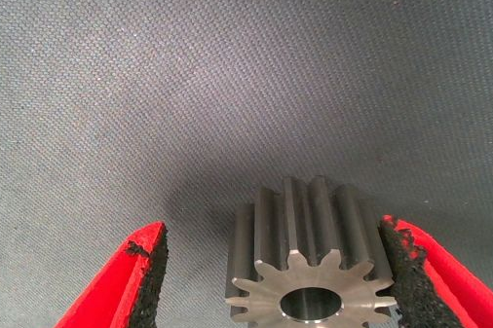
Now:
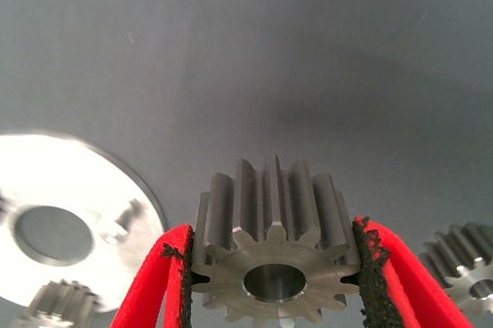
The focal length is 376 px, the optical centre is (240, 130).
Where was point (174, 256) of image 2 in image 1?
on the gripper
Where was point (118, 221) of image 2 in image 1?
out of view
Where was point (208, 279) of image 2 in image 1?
on the gripper
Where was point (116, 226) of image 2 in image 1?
out of view
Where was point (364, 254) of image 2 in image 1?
on the gripper
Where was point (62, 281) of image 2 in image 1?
out of view
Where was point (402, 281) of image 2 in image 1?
on the gripper
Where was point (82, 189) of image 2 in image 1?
out of view
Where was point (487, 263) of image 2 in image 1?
out of view
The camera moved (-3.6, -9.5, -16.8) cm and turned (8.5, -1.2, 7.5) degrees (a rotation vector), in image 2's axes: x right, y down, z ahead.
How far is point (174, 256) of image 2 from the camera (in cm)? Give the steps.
Same point in image 1: it moves with the camera, so can't triangulate
Depth ~ 8.1 cm
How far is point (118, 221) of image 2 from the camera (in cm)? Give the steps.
Same point in image 1: out of view, so can't triangulate
Depth ~ 21.6 cm
